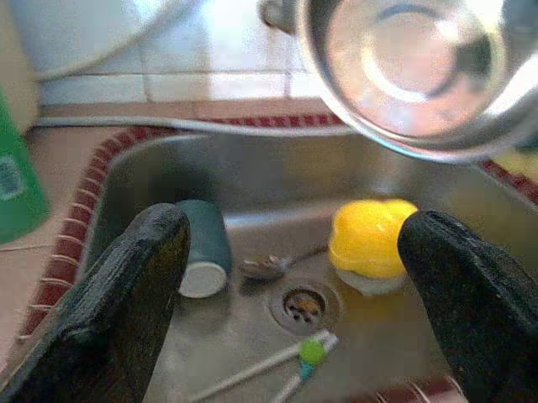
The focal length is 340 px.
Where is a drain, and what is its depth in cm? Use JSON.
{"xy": [305, 306], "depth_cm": 39.6}
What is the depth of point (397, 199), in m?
0.48
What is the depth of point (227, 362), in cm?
32.9
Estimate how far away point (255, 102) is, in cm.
46.7
